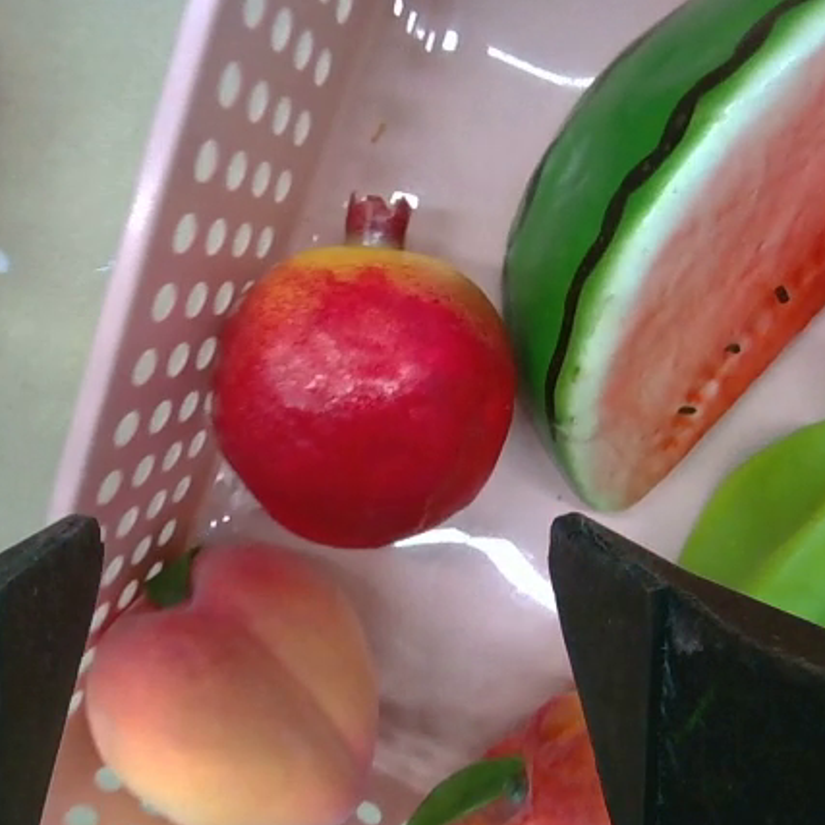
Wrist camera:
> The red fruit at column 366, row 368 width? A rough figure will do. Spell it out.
Seven centimetres.
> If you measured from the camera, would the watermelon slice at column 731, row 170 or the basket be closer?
The watermelon slice.
